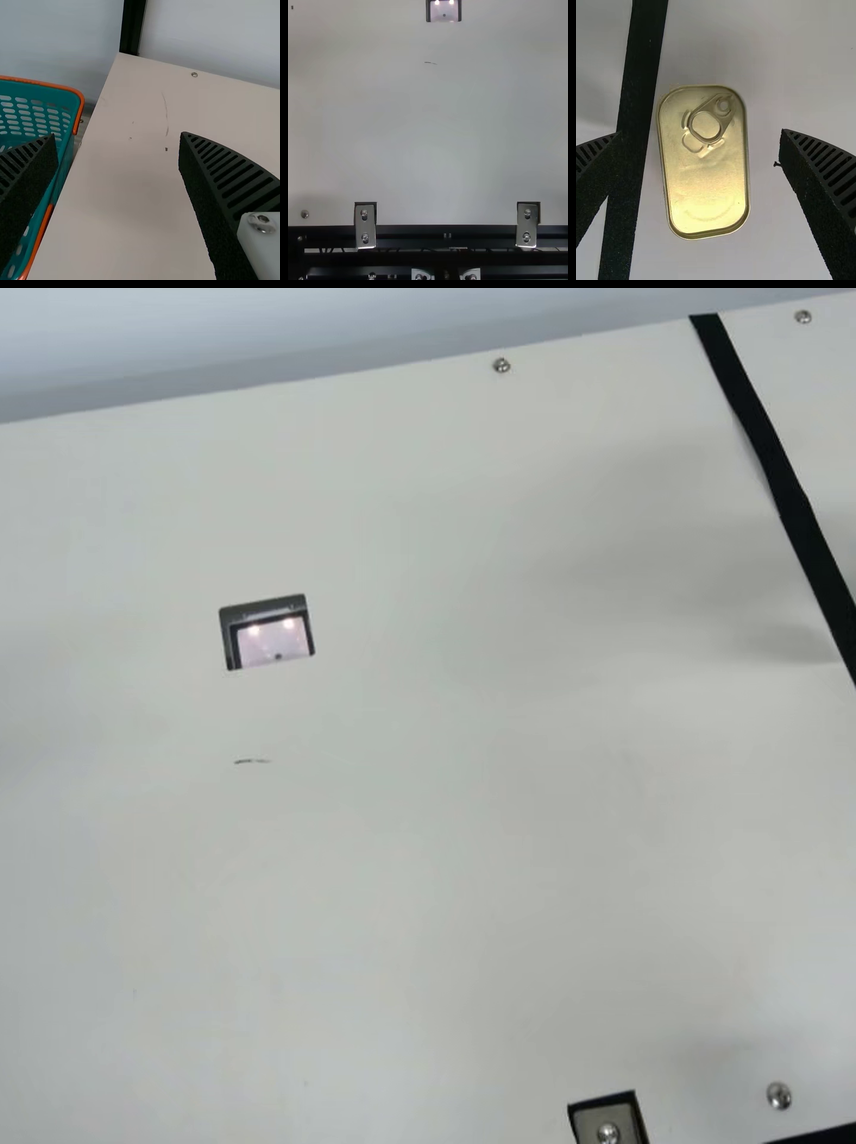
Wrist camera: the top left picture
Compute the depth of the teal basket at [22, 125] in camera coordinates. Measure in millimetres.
541 millimetres
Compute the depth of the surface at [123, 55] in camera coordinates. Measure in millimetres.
484 millimetres
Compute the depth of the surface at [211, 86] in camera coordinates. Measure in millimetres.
470 millimetres
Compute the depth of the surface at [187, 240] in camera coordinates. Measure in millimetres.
284 millimetres
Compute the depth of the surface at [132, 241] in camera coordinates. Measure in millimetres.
272 millimetres
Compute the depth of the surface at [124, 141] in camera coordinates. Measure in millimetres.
353 millimetres
